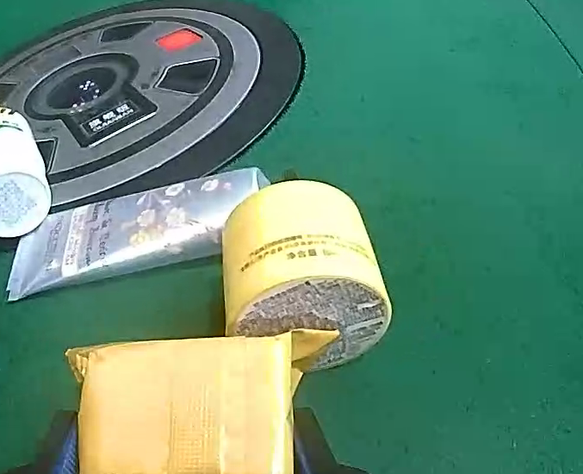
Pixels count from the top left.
* **the green felt table at (561, 227) camera range:** 177 mm
* **the yellow round tub at (303, 261) camera range:** 126 mm
* **the flat silver sachet at (139, 235) camera range:** 172 mm
* **the point at (501, 309) camera range:** 155 mm
